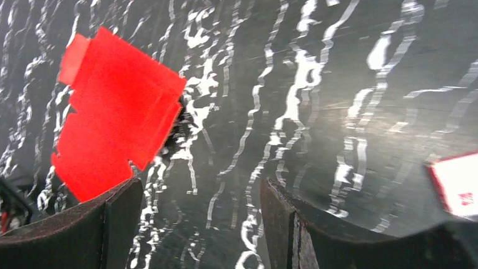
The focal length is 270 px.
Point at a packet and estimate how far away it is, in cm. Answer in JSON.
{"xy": [457, 183], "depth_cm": 18.1}
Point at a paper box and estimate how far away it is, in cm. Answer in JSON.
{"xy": [113, 117], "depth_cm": 36.1}
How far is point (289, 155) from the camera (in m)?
0.251
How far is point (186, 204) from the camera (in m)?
0.305
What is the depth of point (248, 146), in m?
0.271
